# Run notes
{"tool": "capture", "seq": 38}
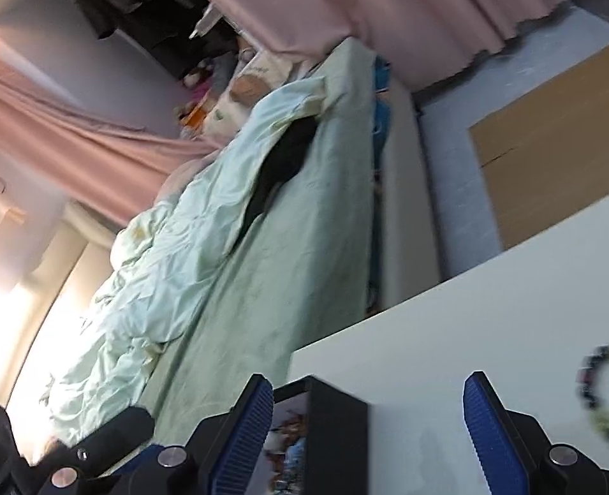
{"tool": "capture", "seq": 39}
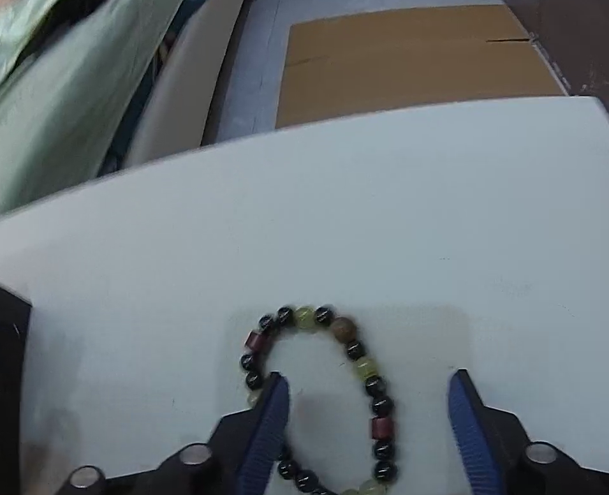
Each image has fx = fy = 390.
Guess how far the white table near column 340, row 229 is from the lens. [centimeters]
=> Looks like 16.1 cm.
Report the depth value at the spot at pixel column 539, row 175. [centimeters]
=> It's roughly 14.7 cm from the lens.
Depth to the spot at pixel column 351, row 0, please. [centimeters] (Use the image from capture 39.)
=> I'd say 114.0 cm.
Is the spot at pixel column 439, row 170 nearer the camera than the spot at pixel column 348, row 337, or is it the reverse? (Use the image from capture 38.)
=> The spot at pixel column 348, row 337, by the look of it.
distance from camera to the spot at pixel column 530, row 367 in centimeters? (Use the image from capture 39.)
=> Close to 11.3 cm.
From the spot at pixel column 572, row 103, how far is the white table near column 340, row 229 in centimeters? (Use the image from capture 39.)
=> roughly 14.0 cm
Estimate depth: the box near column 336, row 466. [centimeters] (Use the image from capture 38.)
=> Approximately 21.9 cm.
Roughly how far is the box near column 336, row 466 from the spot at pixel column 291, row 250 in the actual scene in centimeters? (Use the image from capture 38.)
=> It comes to 39.0 cm.
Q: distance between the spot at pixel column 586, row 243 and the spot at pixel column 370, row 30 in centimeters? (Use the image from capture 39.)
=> Best guess: 109.0 cm.
